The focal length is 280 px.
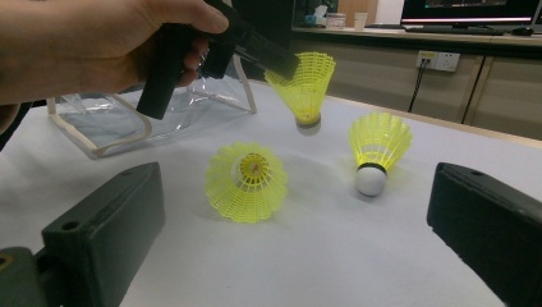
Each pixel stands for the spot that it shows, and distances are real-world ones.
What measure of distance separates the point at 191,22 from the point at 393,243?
0.722 ft

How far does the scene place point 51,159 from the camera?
315mm

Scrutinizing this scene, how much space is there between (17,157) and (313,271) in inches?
13.97

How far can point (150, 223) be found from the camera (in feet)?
0.261

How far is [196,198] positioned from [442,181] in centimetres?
20.8

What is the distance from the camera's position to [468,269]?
18.2 centimetres

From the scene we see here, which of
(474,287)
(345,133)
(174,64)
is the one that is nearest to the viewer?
(474,287)

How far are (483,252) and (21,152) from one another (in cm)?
43.9

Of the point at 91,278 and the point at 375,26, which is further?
the point at 375,26

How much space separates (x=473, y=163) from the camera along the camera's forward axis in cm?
31.3

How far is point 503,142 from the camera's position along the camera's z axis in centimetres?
36.2

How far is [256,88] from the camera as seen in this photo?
1.978 feet

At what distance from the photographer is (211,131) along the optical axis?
1.287ft

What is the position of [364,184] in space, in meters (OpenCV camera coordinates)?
(0.085, 0.028, 0.247)

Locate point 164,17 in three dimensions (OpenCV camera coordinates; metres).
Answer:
(-0.074, -0.096, 0.194)

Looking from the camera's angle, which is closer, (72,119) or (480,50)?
(72,119)

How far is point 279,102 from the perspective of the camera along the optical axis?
20.23 inches

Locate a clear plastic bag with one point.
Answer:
[197, 104]
